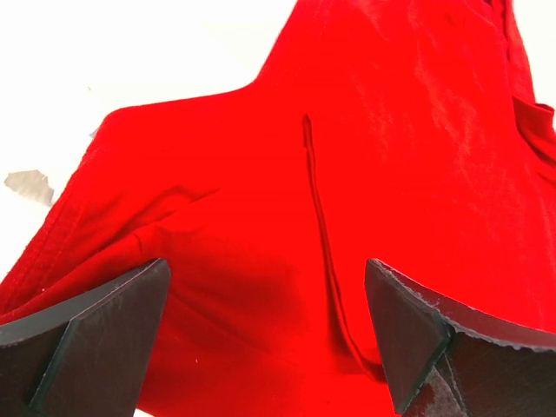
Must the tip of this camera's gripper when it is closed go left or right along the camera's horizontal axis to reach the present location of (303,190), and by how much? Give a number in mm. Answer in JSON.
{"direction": "right", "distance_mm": 19}

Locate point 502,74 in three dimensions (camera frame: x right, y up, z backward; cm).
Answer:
(19.7, 12.3, -30.1)

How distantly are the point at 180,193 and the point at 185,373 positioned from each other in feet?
0.26

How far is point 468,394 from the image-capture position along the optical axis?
6.8 centimetres

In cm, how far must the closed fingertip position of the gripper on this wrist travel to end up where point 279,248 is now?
2.6

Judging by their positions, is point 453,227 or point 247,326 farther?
point 453,227

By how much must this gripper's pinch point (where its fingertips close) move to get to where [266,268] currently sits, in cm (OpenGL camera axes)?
(0.0, -0.4, -2.0)

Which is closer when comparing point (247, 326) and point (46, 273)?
point (46, 273)

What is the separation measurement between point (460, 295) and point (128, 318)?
8.38 inches

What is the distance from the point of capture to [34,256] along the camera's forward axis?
125mm

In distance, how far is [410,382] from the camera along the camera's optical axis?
0.10 m

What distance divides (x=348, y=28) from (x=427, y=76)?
79 mm

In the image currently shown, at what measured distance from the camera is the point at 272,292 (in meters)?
0.17

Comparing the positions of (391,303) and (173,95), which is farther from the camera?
(173,95)

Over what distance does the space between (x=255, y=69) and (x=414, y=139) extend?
12.0 cm

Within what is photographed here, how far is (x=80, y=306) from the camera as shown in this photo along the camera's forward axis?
0.301ft

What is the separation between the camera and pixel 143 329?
0.12 meters

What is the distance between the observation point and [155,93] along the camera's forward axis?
160 mm

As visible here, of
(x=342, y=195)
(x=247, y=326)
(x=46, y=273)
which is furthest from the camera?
(x=342, y=195)

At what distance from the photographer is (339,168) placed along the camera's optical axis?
200 mm

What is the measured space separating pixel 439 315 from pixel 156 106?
0.467 ft

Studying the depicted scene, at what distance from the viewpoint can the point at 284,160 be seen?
185 mm

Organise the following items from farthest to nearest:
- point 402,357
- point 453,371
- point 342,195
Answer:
point 342,195, point 402,357, point 453,371

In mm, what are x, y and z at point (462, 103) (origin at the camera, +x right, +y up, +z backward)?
(145, 87, -272)

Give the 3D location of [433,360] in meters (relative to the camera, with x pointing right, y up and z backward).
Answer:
(0.037, -0.037, -0.082)

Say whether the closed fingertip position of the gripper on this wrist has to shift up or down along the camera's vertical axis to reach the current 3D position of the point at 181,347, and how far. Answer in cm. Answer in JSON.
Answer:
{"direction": "down", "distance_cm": 3.7}

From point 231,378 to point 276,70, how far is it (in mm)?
163
